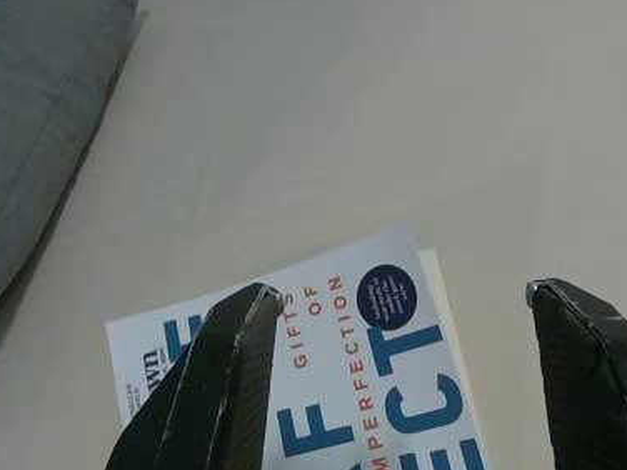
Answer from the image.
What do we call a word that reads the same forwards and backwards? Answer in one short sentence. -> It is called a palindrome.
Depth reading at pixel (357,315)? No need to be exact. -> 365 mm
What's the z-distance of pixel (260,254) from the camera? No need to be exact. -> 467 mm
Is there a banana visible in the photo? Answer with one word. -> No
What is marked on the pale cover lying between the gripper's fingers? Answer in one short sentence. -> It has large blue letters and smaller orange-red words printed on it.
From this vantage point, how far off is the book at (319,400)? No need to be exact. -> 362 mm
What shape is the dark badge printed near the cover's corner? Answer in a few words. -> A round circle
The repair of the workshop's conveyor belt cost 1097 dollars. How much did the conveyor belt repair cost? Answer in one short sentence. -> The repair cost 1097 dollars.
